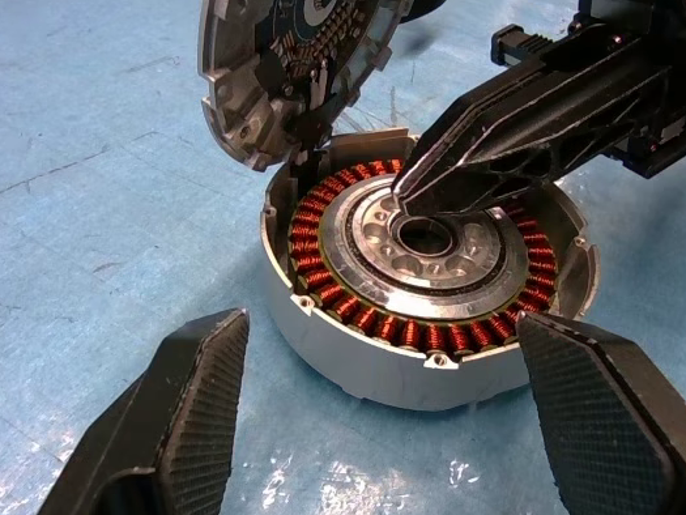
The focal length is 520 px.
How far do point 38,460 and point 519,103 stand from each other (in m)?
0.143

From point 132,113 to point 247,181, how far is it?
2.64 inches

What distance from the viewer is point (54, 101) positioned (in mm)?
220

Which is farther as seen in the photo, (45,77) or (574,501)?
(45,77)

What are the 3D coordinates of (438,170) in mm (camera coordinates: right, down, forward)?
(24, -21, 128)

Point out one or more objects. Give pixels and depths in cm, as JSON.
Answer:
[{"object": "lid", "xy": [293, 39], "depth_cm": 12.6}, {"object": "motor housing", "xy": [425, 307], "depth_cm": 12.4}]

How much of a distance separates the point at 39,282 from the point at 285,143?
0.084 meters

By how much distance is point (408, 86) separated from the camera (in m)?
0.260

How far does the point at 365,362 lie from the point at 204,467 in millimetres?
48

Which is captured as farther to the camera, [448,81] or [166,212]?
[448,81]

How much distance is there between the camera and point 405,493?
0.118 metres

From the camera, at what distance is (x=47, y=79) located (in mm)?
232

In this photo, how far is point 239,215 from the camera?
181 millimetres

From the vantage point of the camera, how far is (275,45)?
0.120m

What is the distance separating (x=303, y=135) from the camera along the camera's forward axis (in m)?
0.147

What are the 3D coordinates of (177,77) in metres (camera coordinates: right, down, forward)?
(-0.078, -0.084, 0.244)

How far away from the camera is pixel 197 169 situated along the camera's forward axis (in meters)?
0.197

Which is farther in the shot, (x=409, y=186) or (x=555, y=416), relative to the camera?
(x=409, y=186)
